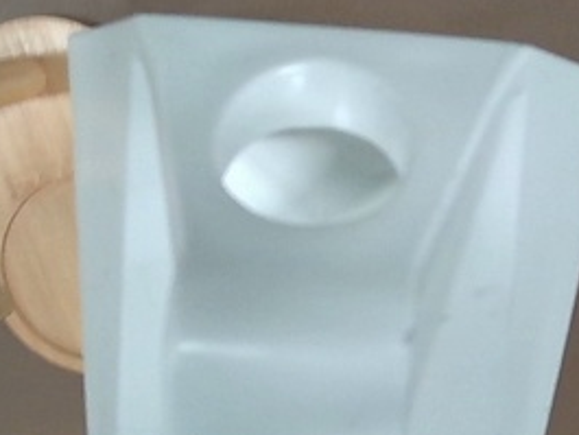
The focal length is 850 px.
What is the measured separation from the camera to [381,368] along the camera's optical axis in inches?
3.48

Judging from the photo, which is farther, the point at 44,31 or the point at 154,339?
the point at 44,31

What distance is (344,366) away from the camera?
0.088m

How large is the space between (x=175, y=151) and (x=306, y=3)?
1.334 ft

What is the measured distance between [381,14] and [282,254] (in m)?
0.418

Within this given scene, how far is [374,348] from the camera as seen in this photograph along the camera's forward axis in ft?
0.289

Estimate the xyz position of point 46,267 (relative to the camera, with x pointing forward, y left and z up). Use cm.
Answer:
(52.7, 14.6, -3.1)

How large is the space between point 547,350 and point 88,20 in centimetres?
43.3

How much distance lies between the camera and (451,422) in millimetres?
109

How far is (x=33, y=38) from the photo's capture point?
0.497 meters

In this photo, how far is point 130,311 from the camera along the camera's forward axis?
4.32 inches

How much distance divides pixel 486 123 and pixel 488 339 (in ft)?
0.092

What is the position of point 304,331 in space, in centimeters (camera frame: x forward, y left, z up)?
(8.9, -0.2, -1.2)

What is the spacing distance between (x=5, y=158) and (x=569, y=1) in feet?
1.120

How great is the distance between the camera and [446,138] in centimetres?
10.1

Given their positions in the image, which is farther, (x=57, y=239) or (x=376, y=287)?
(x=57, y=239)

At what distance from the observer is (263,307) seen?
9.0 cm

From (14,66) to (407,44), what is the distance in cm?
39.7

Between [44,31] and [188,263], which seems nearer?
[188,263]

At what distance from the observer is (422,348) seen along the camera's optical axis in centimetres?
10.0

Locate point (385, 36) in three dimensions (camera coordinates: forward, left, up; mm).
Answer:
(108, -12, 23)
